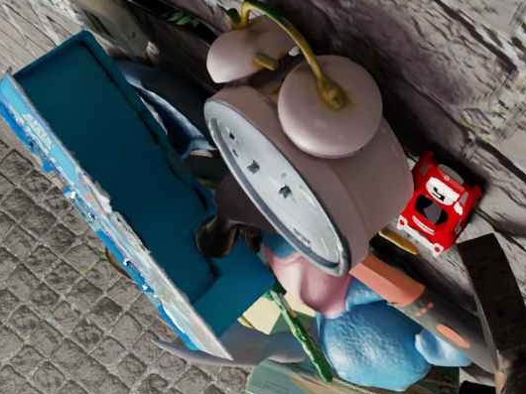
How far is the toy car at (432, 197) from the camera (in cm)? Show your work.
Edge pixels: (456, 173), (410, 240)
Real size ≈ 4.6 cm
Size in the image = √((456 − 410)² + (240 − 173)²) = 81 px
Focal length ≈ 910 px
Distance = focal length × real size ÷ size in the image = 910 × 4.6 ÷ 81 = 51.7 cm
